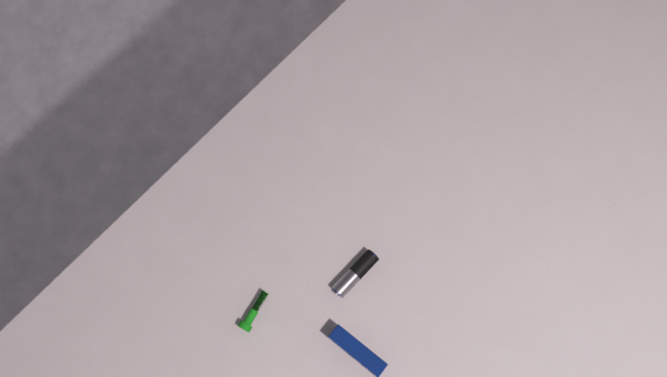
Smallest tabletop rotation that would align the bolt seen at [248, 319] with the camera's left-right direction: 61 deg
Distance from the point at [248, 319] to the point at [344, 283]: 93 millimetres
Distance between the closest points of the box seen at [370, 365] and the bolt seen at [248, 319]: 67 millimetres
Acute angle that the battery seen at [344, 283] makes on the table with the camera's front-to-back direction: 44 deg
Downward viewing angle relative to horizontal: 73 deg
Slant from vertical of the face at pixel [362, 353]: 90 deg
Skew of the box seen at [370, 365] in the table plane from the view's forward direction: 51 deg
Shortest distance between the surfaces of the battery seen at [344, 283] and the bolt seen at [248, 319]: 59 millimetres
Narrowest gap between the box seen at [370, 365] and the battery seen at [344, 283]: 25 millimetres
